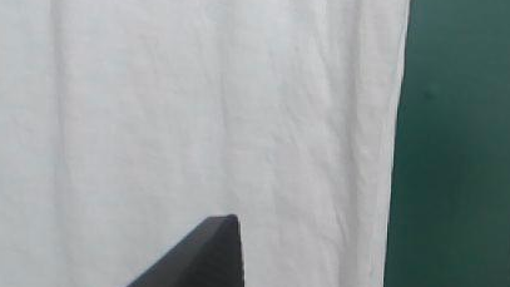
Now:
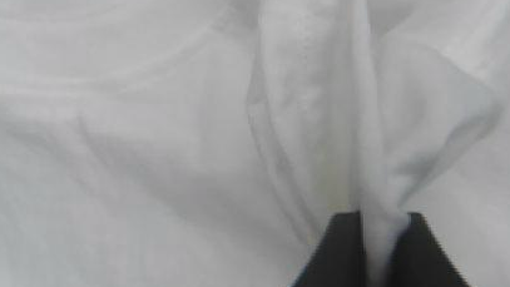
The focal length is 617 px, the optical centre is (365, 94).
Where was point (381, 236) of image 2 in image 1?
moved
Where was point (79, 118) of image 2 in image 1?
out of view
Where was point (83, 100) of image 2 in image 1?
out of view
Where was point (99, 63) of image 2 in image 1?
out of view
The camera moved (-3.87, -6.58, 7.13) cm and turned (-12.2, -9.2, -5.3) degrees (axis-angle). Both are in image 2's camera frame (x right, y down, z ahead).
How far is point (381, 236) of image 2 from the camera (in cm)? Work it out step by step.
In image 1: it moved, so can't triangulate
Depth by eye ≈ 11.2 cm
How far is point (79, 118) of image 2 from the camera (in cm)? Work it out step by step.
In image 1: out of view, so can't triangulate
Depth by eye ≈ 21.1 cm
